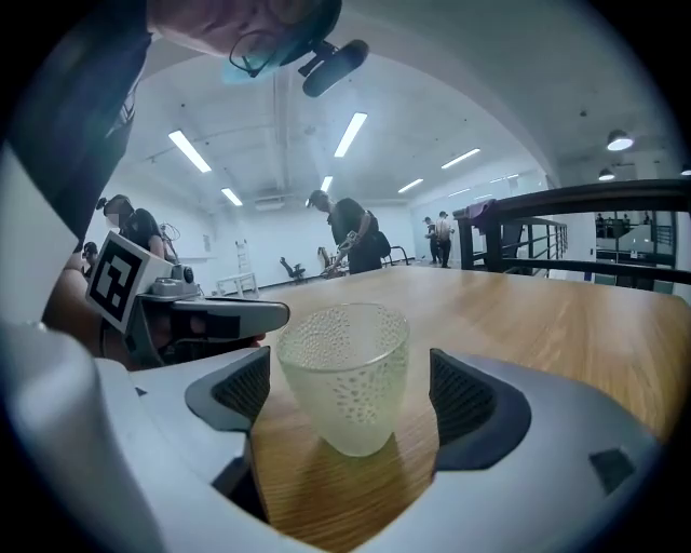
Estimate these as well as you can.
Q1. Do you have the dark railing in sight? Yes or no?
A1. Yes.

